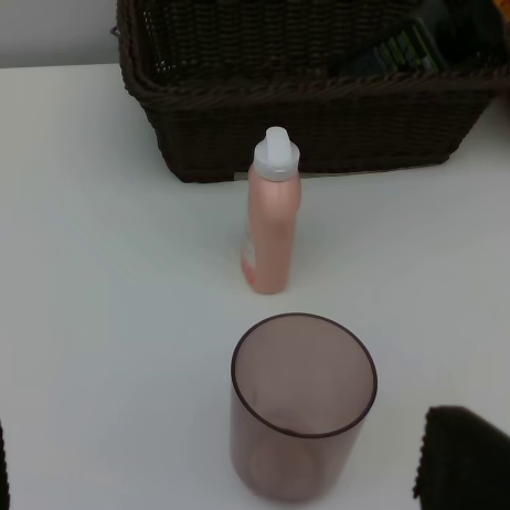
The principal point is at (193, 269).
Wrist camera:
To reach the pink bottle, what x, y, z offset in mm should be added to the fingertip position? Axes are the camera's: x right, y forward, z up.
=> (46, 284, 86)
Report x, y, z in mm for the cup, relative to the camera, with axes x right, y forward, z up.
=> (61, 370, -58)
